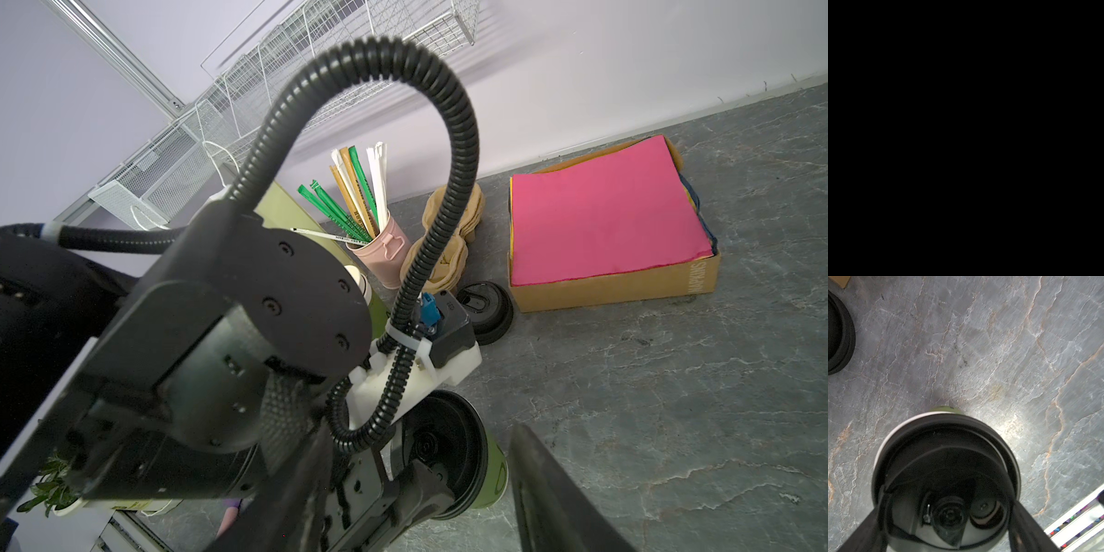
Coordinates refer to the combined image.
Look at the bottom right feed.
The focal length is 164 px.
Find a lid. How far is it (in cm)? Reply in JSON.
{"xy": [946, 457], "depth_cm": 7.6}
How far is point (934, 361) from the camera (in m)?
0.196
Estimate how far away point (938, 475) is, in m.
0.077
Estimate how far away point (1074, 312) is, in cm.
18.1
